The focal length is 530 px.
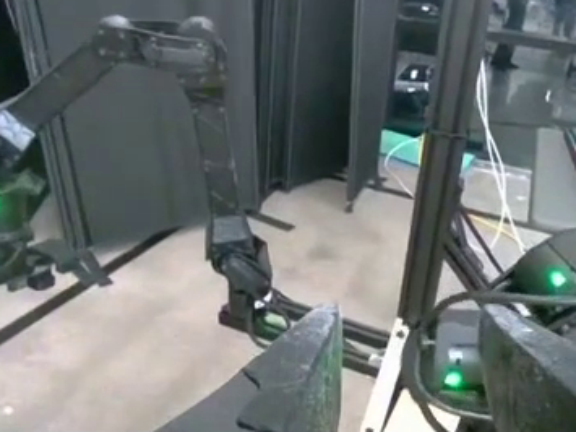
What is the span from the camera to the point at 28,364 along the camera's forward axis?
1861 millimetres

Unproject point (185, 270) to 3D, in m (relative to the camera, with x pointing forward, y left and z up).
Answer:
(2.352, 0.428, -0.236)

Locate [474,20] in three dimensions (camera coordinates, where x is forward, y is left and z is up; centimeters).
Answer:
(44.8, -16.5, 17.3)

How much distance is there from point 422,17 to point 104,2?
1.942 metres

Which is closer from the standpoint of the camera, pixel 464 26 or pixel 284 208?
pixel 464 26

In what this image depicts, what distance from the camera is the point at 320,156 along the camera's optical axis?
3024mm

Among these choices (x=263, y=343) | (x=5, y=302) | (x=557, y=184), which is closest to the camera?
(x=263, y=343)

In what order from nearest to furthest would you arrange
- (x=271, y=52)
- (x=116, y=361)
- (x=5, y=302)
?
(x=116, y=361) < (x=5, y=302) < (x=271, y=52)

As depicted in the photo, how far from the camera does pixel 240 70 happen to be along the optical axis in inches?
94.58

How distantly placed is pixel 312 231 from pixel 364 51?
2.996ft

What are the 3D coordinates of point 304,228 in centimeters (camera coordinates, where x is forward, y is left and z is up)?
(266.7, -9.2, -6.2)

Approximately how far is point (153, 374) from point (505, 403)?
185.0 centimetres

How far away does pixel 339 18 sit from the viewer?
2.649m

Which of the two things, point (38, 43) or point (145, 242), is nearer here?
point (38, 43)

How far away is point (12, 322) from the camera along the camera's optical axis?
81.00 inches

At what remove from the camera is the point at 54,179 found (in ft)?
7.215

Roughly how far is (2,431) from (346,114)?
214.6 cm

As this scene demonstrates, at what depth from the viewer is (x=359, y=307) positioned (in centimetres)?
209.8

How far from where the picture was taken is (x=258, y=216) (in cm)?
278.0

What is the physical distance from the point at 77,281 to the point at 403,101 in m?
2.306

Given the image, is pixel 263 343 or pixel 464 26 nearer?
pixel 464 26

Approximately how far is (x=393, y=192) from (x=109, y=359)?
1.831 metres

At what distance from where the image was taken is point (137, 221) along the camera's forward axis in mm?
2449
